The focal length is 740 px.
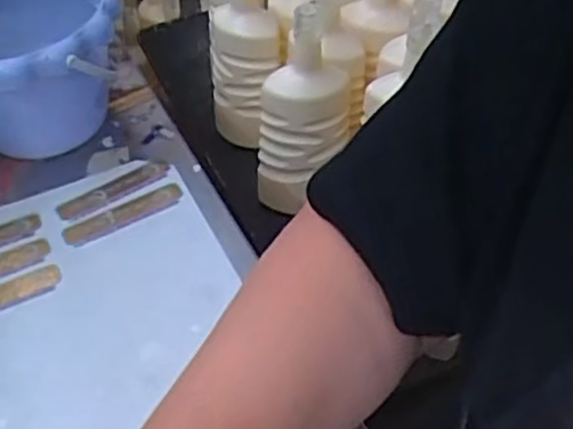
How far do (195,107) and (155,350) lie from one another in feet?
2.281

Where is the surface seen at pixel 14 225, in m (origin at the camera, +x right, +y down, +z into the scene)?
(-0.204, 0.008, 0.549)

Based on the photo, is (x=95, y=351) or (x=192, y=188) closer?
(x=95, y=351)

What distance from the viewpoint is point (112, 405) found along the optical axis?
445 millimetres

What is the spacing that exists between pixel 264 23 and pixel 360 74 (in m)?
0.145

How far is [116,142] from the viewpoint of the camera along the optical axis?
24.11 inches

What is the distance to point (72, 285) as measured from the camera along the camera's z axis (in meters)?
0.509

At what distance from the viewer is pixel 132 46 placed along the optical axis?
4.690ft

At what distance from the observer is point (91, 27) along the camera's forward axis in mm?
536

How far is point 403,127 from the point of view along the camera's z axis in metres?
0.371

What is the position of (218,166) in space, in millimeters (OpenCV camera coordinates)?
(-88, -63, 962)

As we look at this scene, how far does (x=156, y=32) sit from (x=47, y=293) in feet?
2.679

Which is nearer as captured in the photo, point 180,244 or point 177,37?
point 180,244

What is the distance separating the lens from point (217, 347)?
1.073 feet

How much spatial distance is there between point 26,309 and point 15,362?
4.2cm

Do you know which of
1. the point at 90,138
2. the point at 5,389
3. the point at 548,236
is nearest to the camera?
the point at 548,236

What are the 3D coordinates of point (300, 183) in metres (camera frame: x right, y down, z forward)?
(0.016, -0.037, 0.868)

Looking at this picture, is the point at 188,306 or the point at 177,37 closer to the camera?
the point at 188,306

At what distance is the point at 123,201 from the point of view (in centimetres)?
56.7

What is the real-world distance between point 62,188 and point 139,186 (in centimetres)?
6.2

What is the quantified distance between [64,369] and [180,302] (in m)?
0.085

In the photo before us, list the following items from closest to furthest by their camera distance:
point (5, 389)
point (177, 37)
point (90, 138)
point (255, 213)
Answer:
point (5, 389)
point (90, 138)
point (255, 213)
point (177, 37)

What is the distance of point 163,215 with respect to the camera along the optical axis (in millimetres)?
558
